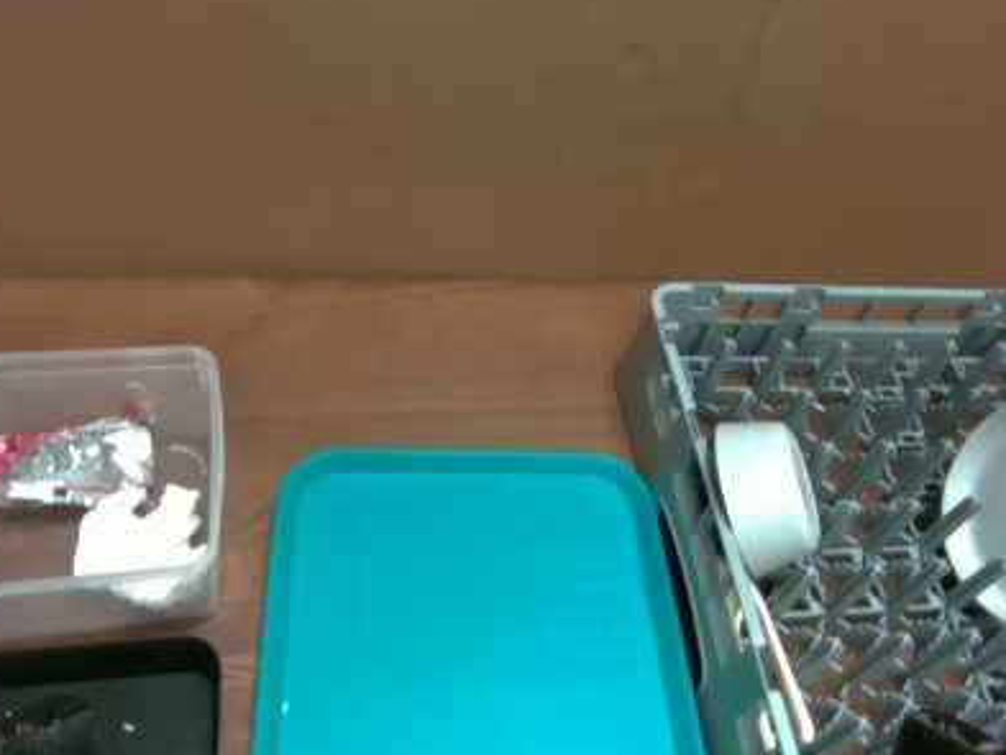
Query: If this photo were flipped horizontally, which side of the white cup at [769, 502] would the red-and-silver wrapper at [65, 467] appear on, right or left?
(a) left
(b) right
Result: b
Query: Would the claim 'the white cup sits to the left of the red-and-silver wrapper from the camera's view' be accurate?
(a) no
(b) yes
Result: a
